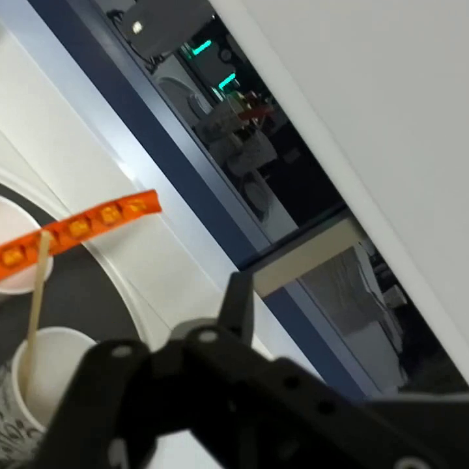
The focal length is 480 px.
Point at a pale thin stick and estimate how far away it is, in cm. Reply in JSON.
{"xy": [26, 362], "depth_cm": 33.5}
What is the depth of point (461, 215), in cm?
71.4
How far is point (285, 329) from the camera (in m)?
0.848
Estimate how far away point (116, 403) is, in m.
0.089
